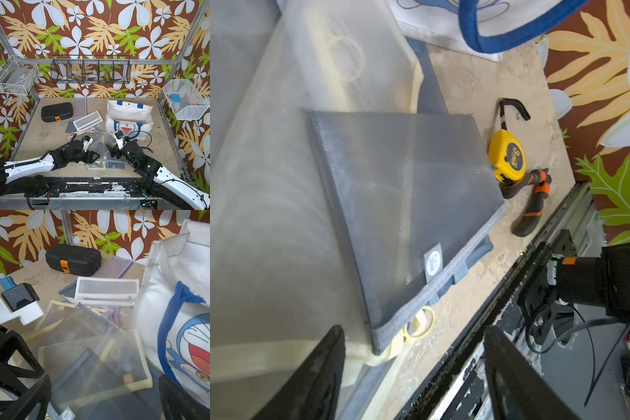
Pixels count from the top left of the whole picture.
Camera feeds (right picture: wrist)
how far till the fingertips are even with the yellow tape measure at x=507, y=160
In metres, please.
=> 0.223 metres
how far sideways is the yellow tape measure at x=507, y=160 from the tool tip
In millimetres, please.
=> right: 115 millimetres
